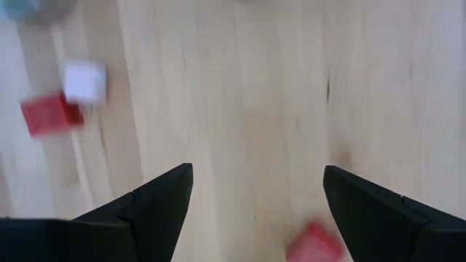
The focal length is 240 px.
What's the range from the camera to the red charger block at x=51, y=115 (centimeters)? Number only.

28.2

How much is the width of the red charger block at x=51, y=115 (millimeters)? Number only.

42

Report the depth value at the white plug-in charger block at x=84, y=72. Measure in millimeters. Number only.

272

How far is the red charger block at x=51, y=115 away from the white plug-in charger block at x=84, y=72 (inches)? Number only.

2.7

